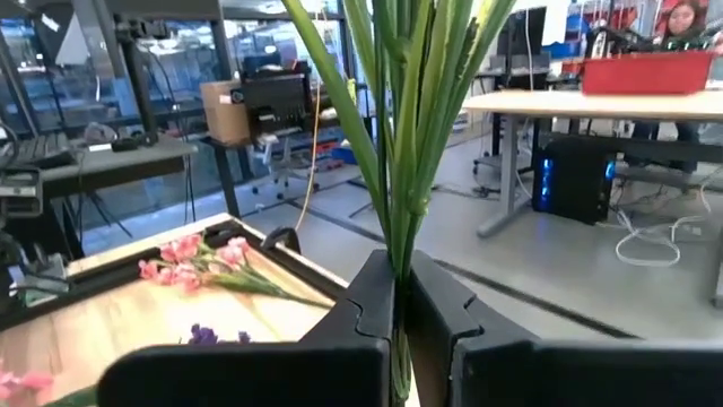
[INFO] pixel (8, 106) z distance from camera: 251.7 centimeters
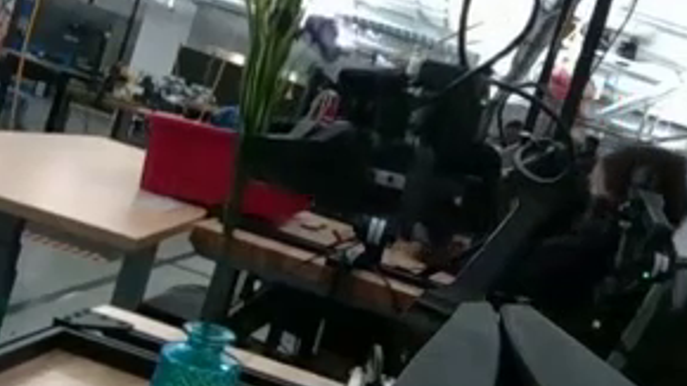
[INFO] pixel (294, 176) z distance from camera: 53.9 centimeters
